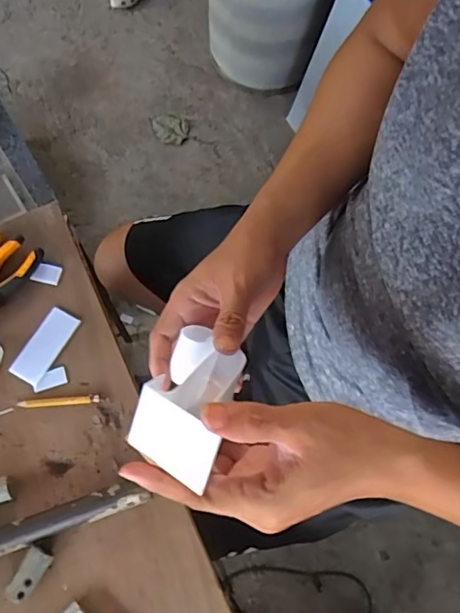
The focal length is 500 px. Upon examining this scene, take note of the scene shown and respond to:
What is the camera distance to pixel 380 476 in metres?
0.300

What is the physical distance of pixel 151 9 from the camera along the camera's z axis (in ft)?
5.891

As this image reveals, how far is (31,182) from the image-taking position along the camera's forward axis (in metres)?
0.882

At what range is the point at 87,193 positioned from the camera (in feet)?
4.999

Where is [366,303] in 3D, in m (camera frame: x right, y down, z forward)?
(0.110, -0.003, 0.409)

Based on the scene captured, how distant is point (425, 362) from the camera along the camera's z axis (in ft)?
1.190

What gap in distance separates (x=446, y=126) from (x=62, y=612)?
537 mm

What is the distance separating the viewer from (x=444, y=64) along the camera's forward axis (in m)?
0.311

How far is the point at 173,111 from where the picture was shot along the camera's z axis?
1650mm

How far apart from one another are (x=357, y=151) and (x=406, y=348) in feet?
0.644

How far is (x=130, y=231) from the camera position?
0.750 m

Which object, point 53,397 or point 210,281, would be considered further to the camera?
point 53,397

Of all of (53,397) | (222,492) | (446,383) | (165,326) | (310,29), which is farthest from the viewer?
(310,29)

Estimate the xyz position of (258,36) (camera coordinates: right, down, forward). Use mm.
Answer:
(81, -800, 1489)

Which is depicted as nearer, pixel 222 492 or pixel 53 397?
pixel 222 492

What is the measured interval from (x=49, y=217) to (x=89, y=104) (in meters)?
1.173

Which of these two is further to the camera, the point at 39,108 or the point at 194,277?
the point at 39,108

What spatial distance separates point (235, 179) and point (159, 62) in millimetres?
530

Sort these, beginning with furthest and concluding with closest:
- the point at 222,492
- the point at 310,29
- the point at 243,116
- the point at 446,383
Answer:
the point at 243,116 > the point at 310,29 > the point at 446,383 > the point at 222,492

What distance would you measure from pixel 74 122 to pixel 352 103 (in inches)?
54.49

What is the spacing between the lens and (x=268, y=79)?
1.652 m

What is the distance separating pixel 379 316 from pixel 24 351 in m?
0.409

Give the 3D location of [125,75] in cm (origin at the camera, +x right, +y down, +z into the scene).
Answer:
(-36.3, -79.5, 170.4)
